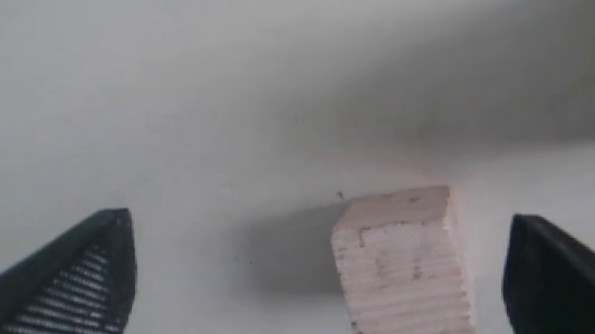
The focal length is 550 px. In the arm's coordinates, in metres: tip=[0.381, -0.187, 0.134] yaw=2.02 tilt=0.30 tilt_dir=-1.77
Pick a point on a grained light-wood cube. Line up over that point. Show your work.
Grained light-wood cube: pixel (397, 245)
Spot straight below the gripper: (399, 118)
Gap right in the picture ≈ 0.007 m
Gap up in the picture ≈ -0.041 m
Picture right, in the arm's axes = (cos(yaw), sin(yaw)) = (cos(2.02), sin(2.02)) = (-0.434, 0.901)
Picture up, in the arm's axes = (-sin(yaw), cos(yaw)) = (-0.901, -0.434)
Move = gap right × picture right + gap up × picture up = 0.007 × (-0.434, 0.901) + (-0.041) × (-0.901, -0.434) = (0.034, 0.024) m
Target = tip + move = (0.381, -0.187) + (0.034, 0.024) = (0.415, -0.163) m
Distance to move = √(0.034² + 0.024²) = 0.042 m
Lined up to begin with (within 0.02 m)? 0.042 ≥ 0.02, so no
